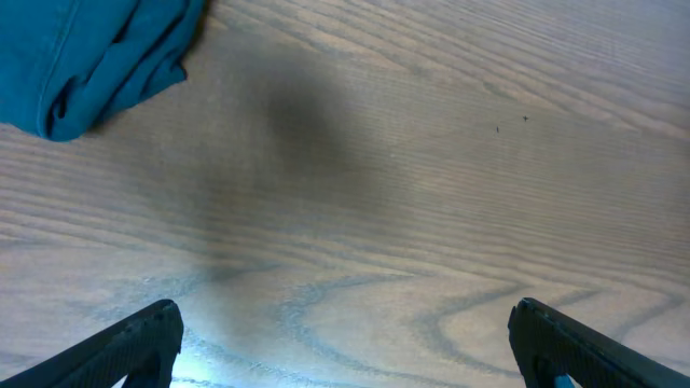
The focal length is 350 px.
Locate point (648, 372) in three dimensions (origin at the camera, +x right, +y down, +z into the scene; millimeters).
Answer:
(50, 30, 58)

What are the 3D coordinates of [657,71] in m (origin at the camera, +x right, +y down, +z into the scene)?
(0.373, -0.148, 0.419)

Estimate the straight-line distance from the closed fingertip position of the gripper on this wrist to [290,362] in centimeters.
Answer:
17.4

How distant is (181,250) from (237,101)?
0.117 meters

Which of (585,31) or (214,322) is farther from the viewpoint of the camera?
(585,31)

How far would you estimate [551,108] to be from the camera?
359 millimetres

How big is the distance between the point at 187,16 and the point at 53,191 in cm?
14.4

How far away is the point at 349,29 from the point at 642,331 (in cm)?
39.6

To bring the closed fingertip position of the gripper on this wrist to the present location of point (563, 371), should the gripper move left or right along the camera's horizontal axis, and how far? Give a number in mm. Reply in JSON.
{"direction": "right", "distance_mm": 49}

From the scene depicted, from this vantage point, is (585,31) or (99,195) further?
(585,31)

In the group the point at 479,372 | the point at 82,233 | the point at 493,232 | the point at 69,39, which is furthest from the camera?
the point at 493,232

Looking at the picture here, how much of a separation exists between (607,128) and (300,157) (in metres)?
0.338

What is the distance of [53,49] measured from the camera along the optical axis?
0.195 meters

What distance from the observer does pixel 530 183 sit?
0.332 m

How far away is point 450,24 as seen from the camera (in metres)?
0.344

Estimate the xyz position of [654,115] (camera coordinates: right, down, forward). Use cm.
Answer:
(35.6, -9.1, 40.1)

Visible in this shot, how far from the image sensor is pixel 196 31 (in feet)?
0.889

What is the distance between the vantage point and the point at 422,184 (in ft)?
0.982

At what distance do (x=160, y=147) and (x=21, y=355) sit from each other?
147mm

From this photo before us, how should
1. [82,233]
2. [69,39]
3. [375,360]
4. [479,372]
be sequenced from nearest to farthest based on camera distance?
[69,39] < [82,233] < [375,360] < [479,372]

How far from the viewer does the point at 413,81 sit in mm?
318

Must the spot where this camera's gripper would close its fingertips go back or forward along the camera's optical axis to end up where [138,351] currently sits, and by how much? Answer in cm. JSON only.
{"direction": "back", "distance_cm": 2.0}

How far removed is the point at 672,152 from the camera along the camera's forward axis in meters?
0.397

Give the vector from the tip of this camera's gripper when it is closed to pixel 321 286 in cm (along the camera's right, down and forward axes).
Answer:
(-1.8, 3.4, 16.4)

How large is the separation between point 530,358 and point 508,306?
0.779 ft

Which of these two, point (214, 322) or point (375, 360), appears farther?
point (375, 360)

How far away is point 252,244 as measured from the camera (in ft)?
0.825
